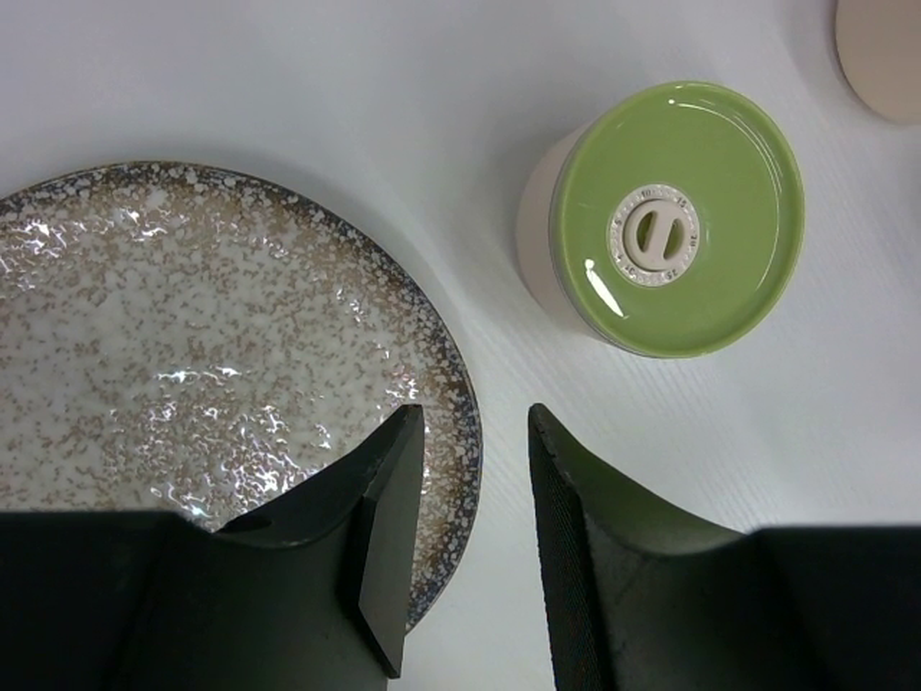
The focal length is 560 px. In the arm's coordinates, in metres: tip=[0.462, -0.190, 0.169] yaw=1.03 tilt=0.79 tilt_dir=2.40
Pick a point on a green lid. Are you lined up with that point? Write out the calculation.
Green lid: at (677, 222)
Where the gripper would land if lowered vertically: (422, 359)
Error right in the image ≈ 0.105 m
Error up in the image ≈ 0.063 m
Image right, in the arm's axes = (cos(yaw), sin(yaw)) = (cos(1.03), sin(1.03)) = (0.515, 0.857)
Image up, in the arm's axes = (-sin(yaw), cos(yaw)) = (-0.857, 0.515)
Move = error right × image right + error up × image up = 0.105 × (0.515, 0.857) + 0.063 × (-0.857, 0.515) = (0.000, 0.122) m
Goal = tip + move = (0.462, -0.190) + (0.000, 0.122) = (0.462, -0.068) m
Length of the move = √(0.000² + 0.122²) = 0.122 m
Lined up (within 0.02 m)? 0.122 ≥ 0.02, so no
